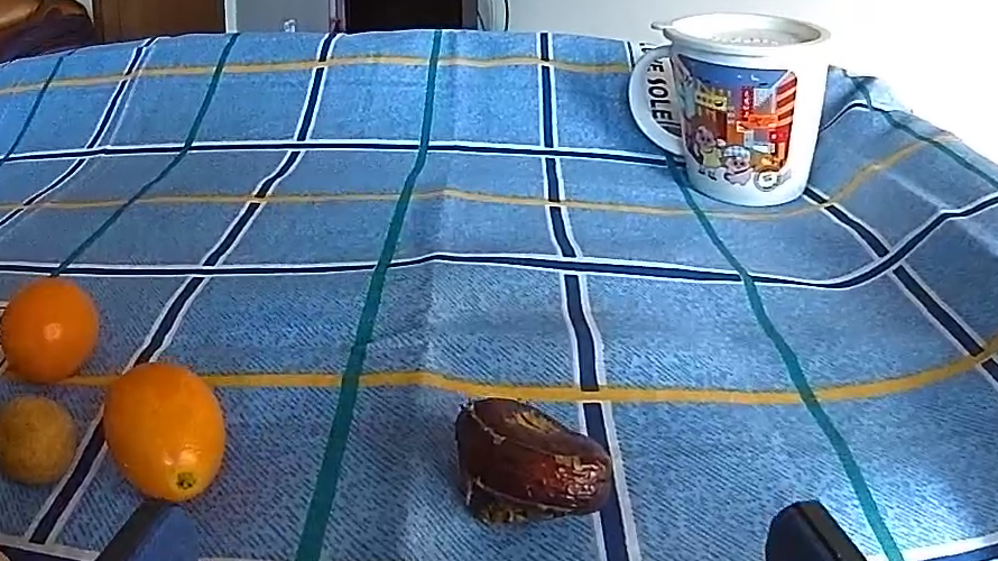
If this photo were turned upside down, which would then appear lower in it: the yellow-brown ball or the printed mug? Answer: The printed mug
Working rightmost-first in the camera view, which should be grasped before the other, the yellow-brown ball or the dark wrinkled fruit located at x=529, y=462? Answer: The dark wrinkled fruit
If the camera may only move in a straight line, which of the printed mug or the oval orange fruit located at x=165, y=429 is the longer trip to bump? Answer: The printed mug
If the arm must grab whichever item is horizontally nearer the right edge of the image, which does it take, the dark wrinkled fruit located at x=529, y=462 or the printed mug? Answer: The printed mug
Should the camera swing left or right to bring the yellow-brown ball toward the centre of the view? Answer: Left
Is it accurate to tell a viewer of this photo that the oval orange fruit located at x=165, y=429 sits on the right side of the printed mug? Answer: No
